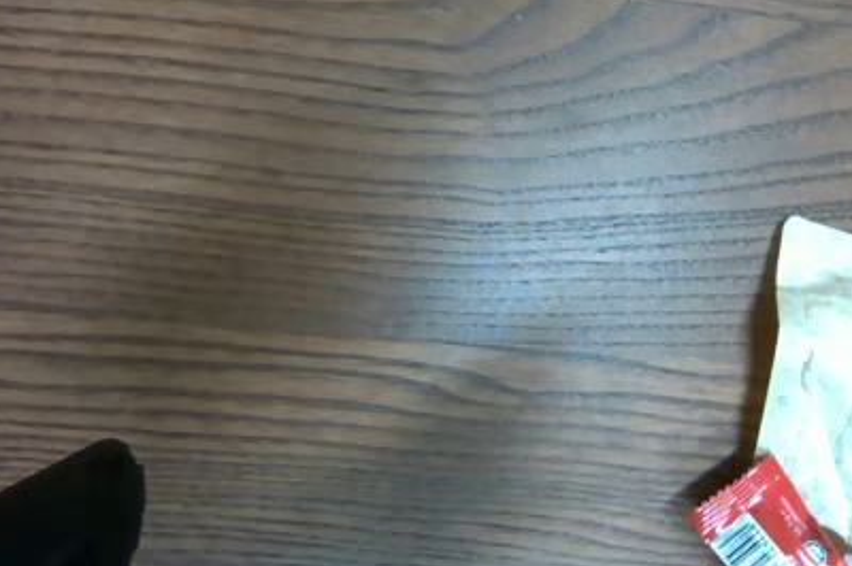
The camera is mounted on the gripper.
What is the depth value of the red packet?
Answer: 0.212 m
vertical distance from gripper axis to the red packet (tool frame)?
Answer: 0.101 m down
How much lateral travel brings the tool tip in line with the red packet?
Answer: 0.081 m right
